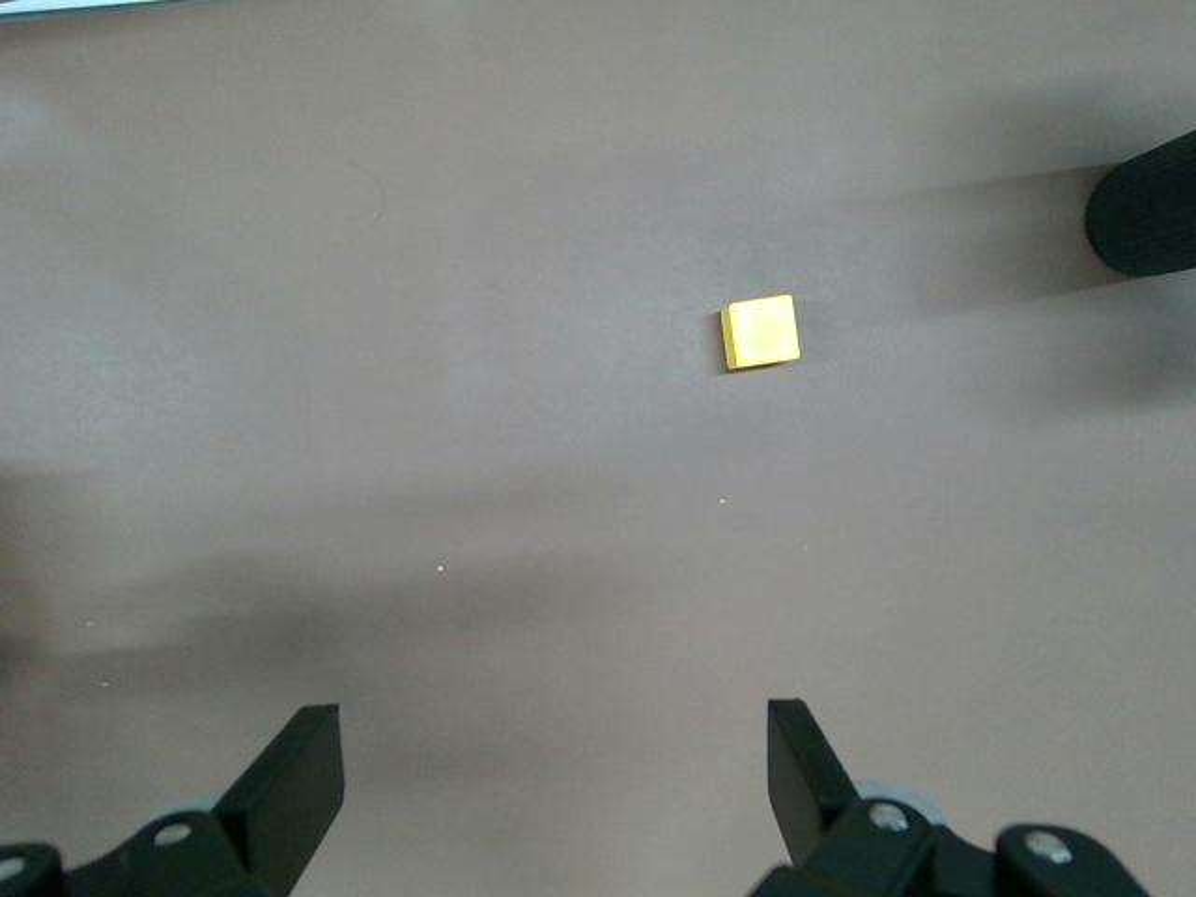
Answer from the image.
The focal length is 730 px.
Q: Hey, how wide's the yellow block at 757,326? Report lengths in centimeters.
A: About 5.7 cm.
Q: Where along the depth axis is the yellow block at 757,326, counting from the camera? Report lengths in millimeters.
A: About 552 mm.
